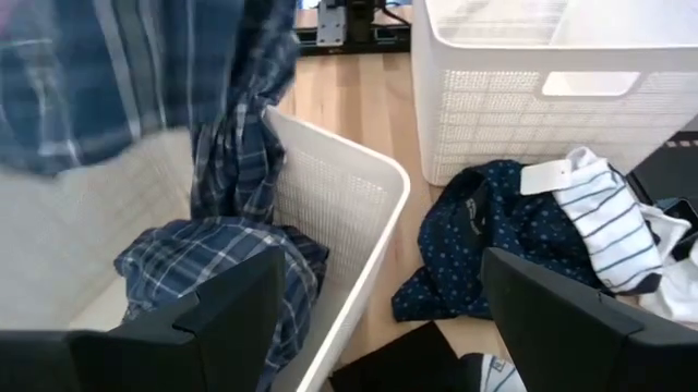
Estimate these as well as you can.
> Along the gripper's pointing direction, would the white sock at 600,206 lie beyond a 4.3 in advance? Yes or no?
Yes
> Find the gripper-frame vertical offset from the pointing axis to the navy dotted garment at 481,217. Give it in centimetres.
Down by 10.6 cm
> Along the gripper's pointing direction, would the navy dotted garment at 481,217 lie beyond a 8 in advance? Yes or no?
Yes
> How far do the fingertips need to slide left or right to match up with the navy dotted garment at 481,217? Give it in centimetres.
Right by 14.1 cm
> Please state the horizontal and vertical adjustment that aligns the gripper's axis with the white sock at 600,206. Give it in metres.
Right by 0.261 m, down by 0.083 m
